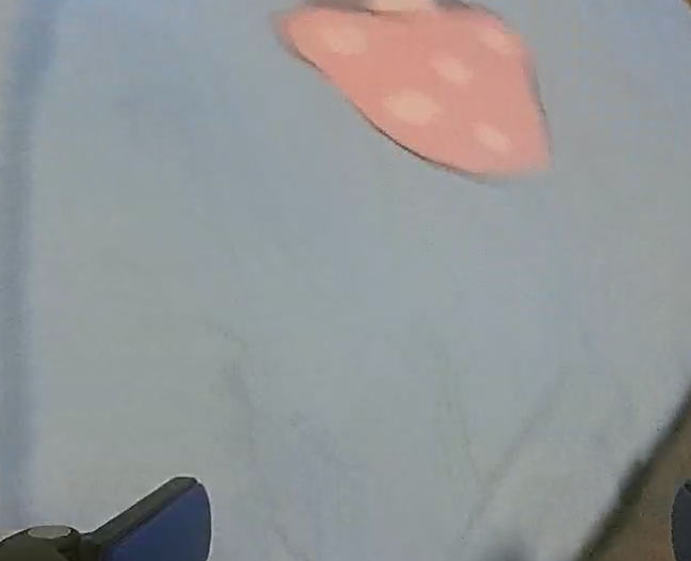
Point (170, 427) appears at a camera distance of 0.175 meters.
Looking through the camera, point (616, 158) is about 0.328 meters away.
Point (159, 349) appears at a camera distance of 0.183 meters.
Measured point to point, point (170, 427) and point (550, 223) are 0.166 meters apart.
